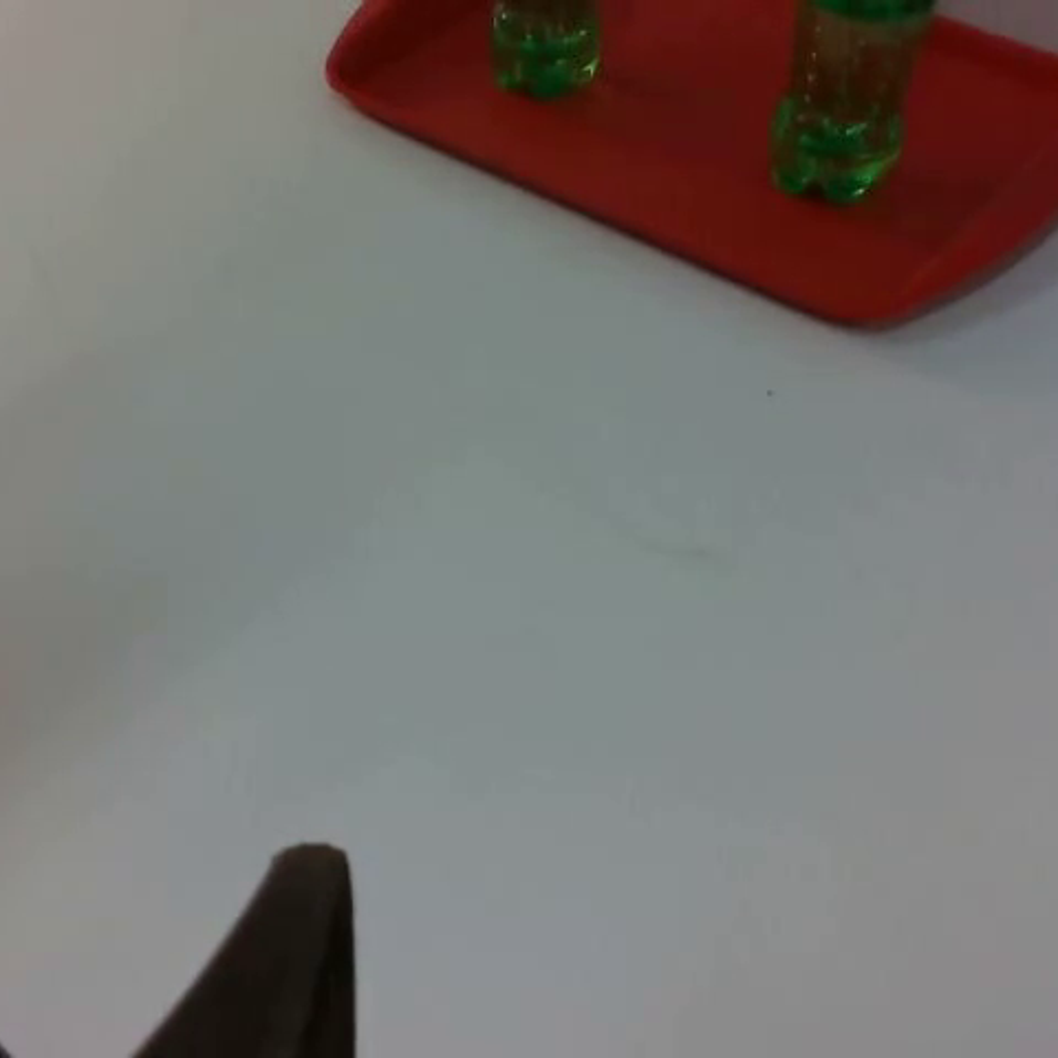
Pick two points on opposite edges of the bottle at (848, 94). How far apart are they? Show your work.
True size ≈ 5.1 cm
Endpoints: (791, 83), (902, 105)
Size in pixels = √((902 - 791)² + (105 - 83)²) = 113 px
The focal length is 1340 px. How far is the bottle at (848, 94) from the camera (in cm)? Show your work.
Distance = focal length · true size / size in pixels = 1340 · 5.1 / 113 = 60.5 cm
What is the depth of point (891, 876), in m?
0.42
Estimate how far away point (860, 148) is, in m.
0.63
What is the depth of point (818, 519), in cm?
52.4
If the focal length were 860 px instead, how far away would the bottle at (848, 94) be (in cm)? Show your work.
Distance = focal length · true size / size in pixels = 860 · 5.1 / 113 = 38.8 cm
